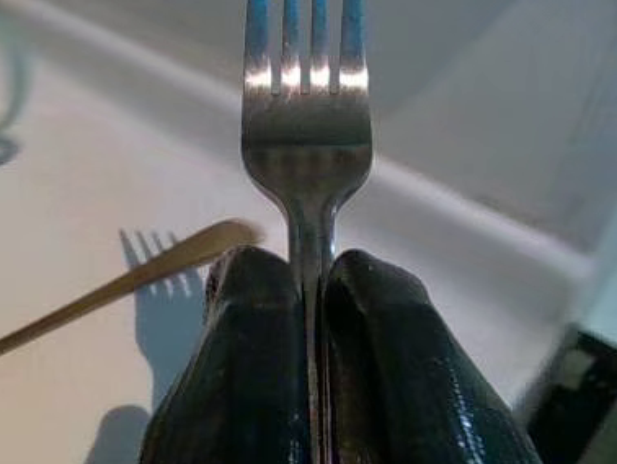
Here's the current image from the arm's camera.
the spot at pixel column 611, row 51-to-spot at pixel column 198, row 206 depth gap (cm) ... 8
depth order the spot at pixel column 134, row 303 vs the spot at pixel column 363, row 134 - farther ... spot at pixel column 134, row 303
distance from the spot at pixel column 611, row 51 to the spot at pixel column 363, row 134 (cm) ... 11
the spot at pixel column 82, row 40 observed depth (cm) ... 34
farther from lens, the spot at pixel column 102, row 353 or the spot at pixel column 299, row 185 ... spot at pixel column 102, row 353
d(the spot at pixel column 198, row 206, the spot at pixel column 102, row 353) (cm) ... 9
